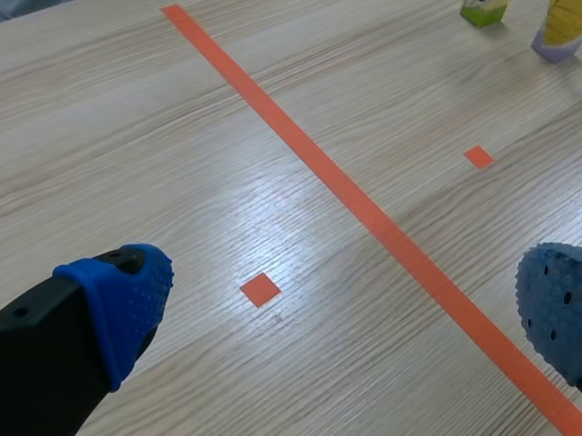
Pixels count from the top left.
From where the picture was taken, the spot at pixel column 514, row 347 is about 29.6 centimetres away.
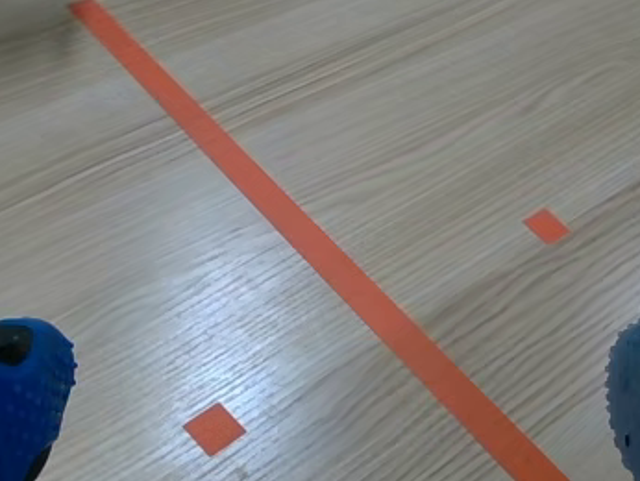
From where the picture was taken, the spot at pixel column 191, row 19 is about 50.0 centimetres away.
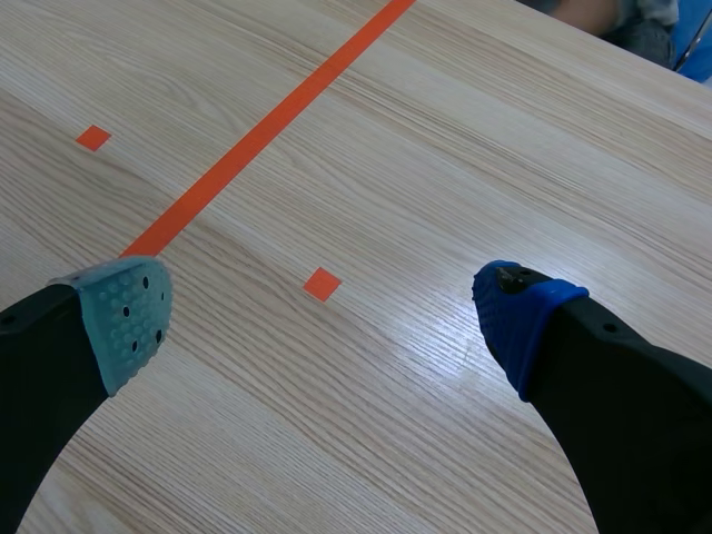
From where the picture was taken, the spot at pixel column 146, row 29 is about 40.7 centimetres away.
